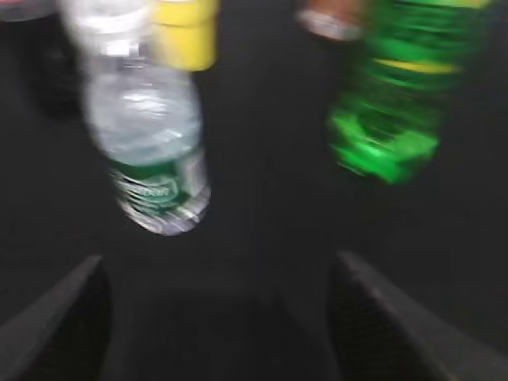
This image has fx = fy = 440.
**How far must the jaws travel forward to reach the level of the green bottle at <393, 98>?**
Roughly 16.3cm ahead of the tips.

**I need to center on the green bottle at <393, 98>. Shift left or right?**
That's right.

